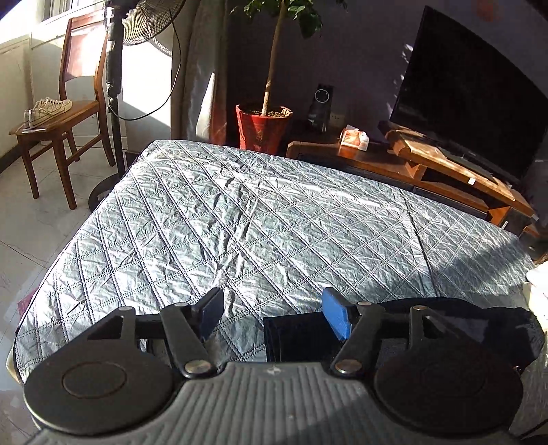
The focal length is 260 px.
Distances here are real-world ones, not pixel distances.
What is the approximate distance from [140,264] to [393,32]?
1365 millimetres

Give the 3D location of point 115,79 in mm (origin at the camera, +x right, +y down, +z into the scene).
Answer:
(-582, -560, 683)

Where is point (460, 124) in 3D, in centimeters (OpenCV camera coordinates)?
(96.5, -54.9, 96.1)

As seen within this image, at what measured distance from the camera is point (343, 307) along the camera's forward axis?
0.109m

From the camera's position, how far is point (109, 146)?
114.8 cm

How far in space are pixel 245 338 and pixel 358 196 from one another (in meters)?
0.420

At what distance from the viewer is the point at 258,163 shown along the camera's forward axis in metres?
0.609

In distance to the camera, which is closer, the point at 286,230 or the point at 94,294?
the point at 94,294

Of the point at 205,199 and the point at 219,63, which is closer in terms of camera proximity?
the point at 205,199

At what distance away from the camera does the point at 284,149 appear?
1.138 m

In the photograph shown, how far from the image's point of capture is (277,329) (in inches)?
11.41

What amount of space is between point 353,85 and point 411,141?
15.82 inches

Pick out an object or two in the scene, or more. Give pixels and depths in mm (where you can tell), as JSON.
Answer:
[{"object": "wooden chair", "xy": [66, 116]}, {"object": "potted plant", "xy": [263, 126], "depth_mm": 1015}, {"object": "jacket", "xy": [291, 339], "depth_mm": 286}, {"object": "standing fan", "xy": [113, 85], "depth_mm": 694}, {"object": "wooden TV stand", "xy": [445, 164], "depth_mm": 978}]

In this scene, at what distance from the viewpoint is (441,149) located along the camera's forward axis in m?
1.080

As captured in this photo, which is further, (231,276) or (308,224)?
(308,224)

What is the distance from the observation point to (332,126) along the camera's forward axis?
4.266ft

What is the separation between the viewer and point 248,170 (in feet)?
1.878

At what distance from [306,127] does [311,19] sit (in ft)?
1.935
